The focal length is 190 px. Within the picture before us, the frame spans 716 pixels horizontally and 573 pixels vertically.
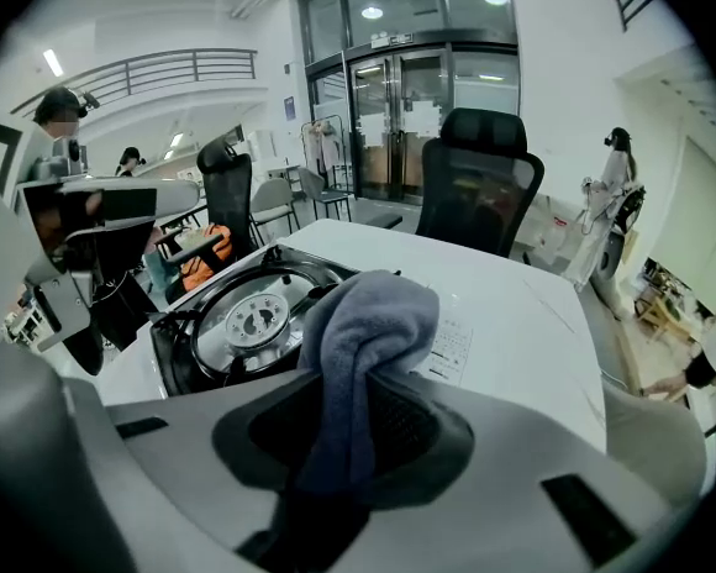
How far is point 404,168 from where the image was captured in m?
2.698

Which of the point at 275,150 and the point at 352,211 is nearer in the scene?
the point at 352,211

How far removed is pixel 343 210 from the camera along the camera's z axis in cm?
284.0

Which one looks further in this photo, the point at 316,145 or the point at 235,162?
the point at 316,145

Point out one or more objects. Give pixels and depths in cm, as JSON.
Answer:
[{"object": "round silver burner", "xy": [253, 320], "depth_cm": 17.0}, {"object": "printed white sheet", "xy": [454, 348], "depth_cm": 22.0}, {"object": "grey-blue cloth", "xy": [363, 335], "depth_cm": 10.2}]

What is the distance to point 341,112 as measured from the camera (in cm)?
255.7

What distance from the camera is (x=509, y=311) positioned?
25.5cm

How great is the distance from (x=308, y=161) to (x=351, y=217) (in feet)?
5.745

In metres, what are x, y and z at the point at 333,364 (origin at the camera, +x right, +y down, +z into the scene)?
(-0.013, 0.042, 0.096)

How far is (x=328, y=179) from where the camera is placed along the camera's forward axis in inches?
134.32

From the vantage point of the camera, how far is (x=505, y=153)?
0.531m

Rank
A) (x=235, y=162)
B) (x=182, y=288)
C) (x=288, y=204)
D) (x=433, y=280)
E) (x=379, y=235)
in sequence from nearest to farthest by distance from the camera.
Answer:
(x=433, y=280) → (x=379, y=235) → (x=235, y=162) → (x=182, y=288) → (x=288, y=204)

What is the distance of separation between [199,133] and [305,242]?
19.778ft

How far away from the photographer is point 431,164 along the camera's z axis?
71.2cm

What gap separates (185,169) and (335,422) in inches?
259.73

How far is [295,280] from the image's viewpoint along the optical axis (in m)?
0.208

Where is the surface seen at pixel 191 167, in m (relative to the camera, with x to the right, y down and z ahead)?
(-4.588, -3.282, 3.497)

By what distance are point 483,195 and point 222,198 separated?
128.0cm
